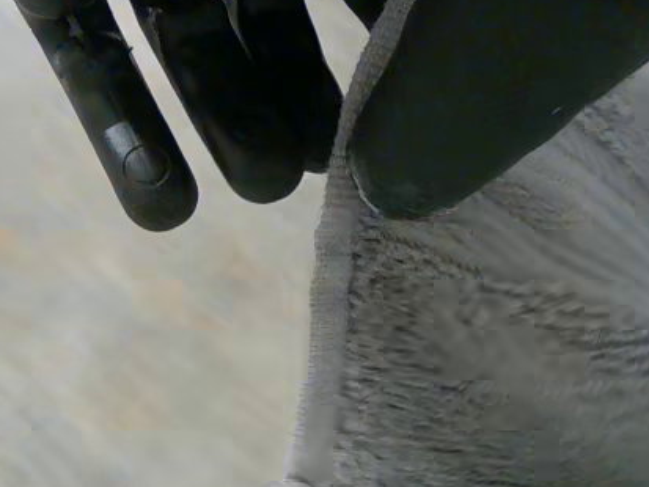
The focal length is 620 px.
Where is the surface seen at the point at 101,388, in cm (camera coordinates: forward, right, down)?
(50.2, -17.9, 11.6)

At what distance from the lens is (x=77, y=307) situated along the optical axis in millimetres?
510

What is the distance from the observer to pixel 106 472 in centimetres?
49.6

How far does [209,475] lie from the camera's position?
1.615ft

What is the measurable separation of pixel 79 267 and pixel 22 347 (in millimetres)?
78

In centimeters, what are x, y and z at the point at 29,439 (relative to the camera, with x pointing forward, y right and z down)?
(50.1, -23.5, 15.5)

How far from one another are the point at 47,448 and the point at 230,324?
0.173m

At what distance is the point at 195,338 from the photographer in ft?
1.655

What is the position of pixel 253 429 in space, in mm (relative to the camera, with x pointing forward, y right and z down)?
(495, -56, 146)

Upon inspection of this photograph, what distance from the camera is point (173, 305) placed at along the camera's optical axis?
1.666 ft

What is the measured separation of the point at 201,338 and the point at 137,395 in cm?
6.7

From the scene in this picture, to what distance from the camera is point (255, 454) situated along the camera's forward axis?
19.41 inches

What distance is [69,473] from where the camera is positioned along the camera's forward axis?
19.56 inches

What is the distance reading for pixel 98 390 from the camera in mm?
502

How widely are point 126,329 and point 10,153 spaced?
183 millimetres

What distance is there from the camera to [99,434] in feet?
1.637

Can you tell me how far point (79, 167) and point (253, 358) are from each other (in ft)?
0.718

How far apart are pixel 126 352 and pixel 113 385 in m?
0.027
